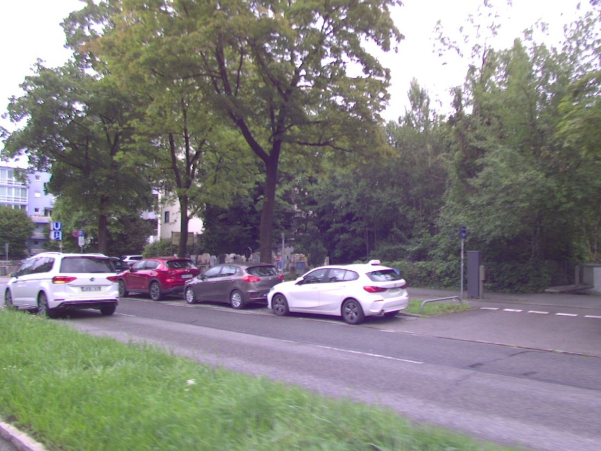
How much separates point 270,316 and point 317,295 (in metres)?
1.69

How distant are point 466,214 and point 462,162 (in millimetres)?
4463

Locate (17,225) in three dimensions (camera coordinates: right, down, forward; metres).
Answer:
(-45.15, 0.15, 81.22)

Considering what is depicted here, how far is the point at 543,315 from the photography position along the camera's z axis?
12.1 m

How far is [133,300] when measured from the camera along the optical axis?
12.1m

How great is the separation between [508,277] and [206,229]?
2550 centimetres

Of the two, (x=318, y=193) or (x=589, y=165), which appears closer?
(x=589, y=165)

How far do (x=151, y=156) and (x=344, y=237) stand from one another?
14.8 metres

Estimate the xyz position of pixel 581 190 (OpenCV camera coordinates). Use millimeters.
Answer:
(8987, -1078, 15196)

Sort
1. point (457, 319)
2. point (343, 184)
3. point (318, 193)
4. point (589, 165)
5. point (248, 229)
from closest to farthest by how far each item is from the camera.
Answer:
1. point (457, 319)
2. point (589, 165)
3. point (343, 184)
4. point (318, 193)
5. point (248, 229)

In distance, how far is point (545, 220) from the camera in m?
18.2

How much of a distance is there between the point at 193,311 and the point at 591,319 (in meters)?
10.9

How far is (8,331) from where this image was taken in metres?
7.77

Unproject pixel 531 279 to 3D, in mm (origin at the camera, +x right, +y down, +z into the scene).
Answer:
(8941, 2032, 18383)

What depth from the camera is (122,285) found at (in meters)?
12.0

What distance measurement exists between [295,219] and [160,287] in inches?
1022

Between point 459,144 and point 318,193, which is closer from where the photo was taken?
point 459,144

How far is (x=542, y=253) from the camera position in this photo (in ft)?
60.9

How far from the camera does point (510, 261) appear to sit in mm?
20070

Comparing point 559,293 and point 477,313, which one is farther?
point 559,293

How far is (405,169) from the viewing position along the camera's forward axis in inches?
1317

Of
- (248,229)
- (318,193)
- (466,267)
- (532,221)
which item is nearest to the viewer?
(532,221)

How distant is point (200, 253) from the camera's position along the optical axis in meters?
40.7
